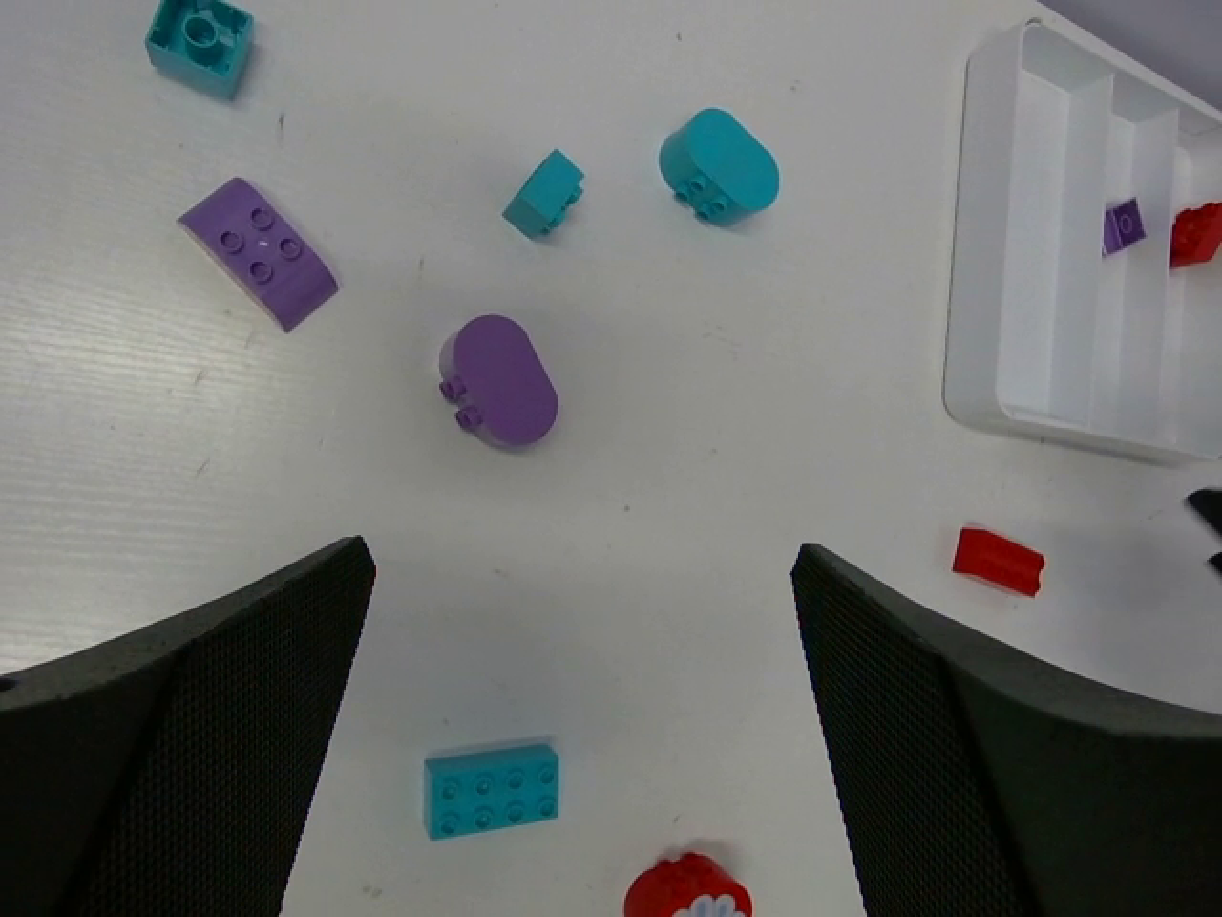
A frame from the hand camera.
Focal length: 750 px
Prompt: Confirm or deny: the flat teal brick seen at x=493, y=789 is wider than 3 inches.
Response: No.

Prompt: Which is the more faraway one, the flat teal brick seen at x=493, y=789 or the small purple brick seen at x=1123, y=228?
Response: The small purple brick.

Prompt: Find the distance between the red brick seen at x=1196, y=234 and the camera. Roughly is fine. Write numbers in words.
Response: Twenty-three inches.

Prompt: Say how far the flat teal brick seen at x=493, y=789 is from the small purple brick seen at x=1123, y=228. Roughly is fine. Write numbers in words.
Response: Twenty-three inches.

